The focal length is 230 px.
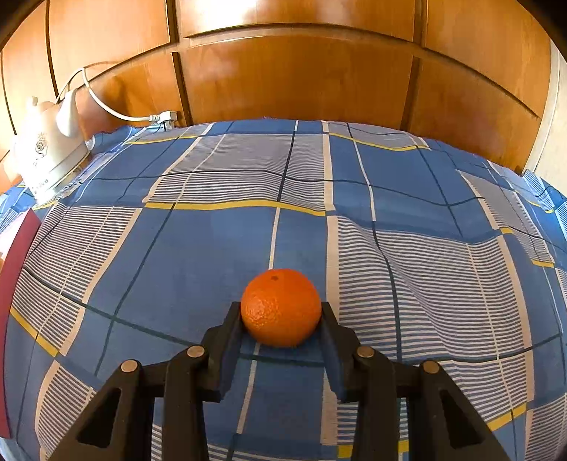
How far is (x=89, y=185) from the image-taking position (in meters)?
0.22

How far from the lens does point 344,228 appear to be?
151 millimetres

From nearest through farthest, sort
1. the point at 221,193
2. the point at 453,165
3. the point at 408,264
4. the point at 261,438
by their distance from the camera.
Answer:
the point at 261,438
the point at 408,264
the point at 221,193
the point at 453,165

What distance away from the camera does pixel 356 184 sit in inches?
7.84

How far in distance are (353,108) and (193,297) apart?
1.160 feet

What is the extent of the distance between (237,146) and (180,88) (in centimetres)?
20.5

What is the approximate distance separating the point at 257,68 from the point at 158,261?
316 mm

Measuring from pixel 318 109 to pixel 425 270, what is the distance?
0.986 ft

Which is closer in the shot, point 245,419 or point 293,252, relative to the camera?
point 245,419

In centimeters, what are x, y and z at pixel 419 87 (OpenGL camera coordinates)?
(22.3, 24.1, -27.0)

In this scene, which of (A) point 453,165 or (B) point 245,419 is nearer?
(B) point 245,419

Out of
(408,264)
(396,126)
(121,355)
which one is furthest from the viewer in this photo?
(396,126)

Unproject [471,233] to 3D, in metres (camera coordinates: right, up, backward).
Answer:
(0.175, 0.002, -0.158)

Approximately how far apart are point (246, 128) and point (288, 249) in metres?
0.22

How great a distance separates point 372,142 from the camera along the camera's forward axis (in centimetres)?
26.8

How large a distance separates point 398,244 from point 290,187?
9.9 cm

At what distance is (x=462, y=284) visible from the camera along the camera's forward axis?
12.7 centimetres

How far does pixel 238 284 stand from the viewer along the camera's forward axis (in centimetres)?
13.0

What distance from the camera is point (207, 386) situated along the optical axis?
58 millimetres

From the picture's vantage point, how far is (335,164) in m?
0.22

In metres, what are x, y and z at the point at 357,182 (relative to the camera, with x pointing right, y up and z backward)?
(0.069, 0.046, -0.202)

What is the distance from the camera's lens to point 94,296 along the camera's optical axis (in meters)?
0.12
